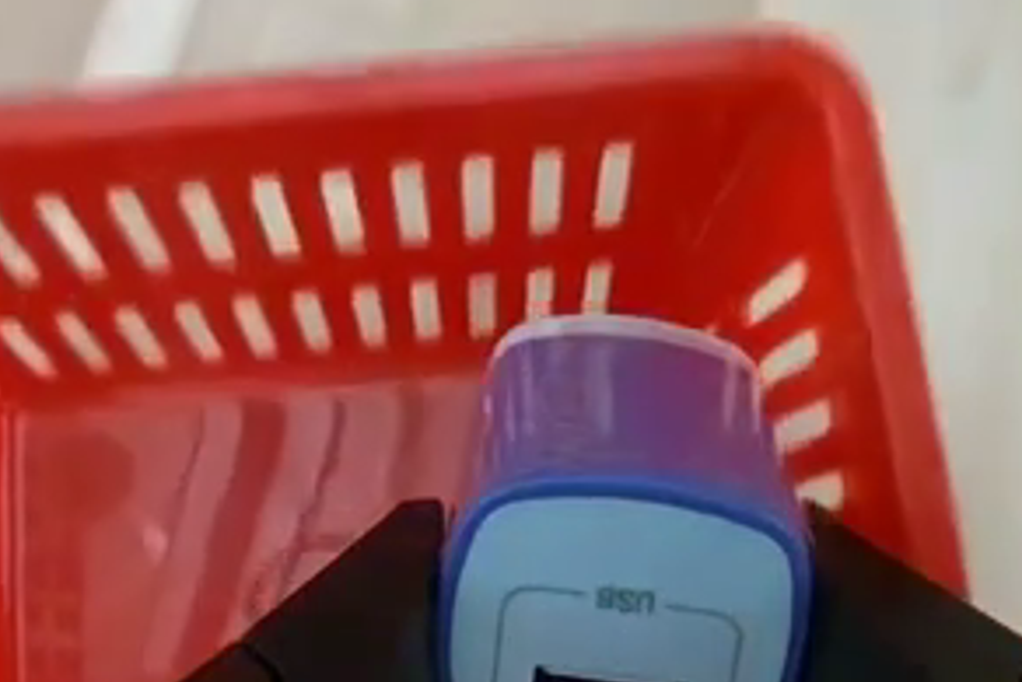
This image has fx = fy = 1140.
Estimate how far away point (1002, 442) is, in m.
0.156
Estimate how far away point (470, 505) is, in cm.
8.4
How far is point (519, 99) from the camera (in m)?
0.109
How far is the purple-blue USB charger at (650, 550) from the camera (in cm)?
8.6
